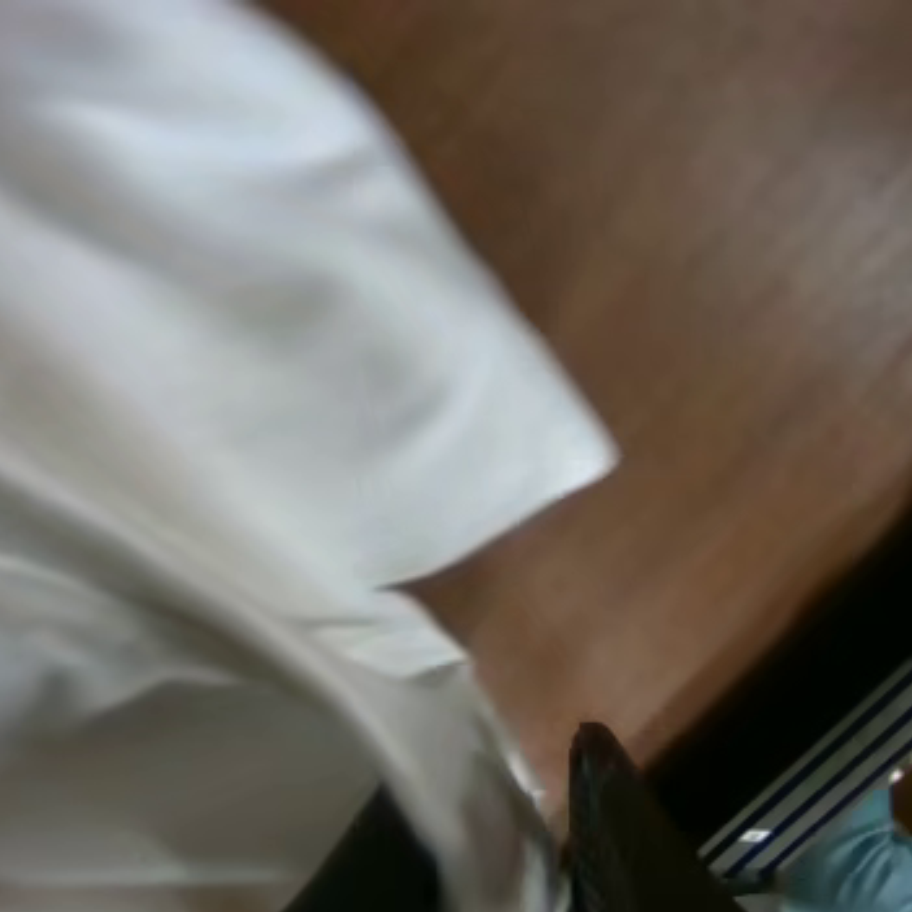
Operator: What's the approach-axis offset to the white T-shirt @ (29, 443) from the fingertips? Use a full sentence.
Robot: The approach depth from the fingertips to the white T-shirt @ (29, 443) is about 0.2 in.
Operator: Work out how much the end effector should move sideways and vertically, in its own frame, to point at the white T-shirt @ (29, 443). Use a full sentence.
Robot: The sideways and vertical offset from the gripper's axis to the white T-shirt @ (29, 443) is 1.9 in to the left and 1.5 in up.
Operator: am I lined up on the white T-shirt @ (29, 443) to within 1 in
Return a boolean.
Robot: false
